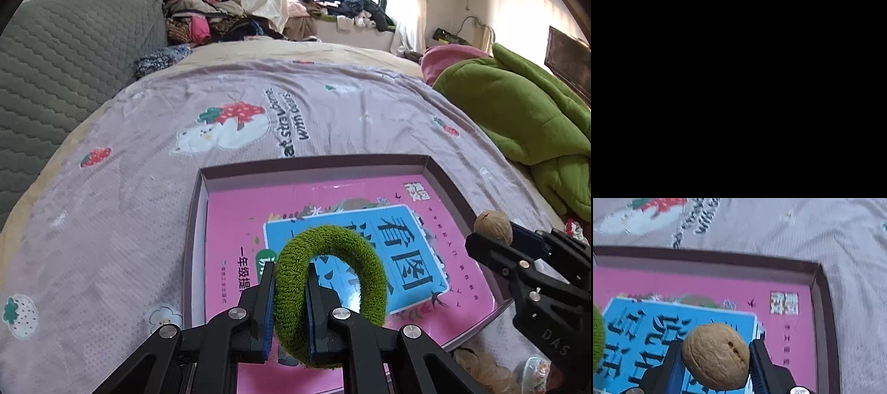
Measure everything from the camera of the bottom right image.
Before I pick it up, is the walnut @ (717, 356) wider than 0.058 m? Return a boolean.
False

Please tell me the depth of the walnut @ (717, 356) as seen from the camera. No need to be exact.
0.10 m from the camera.

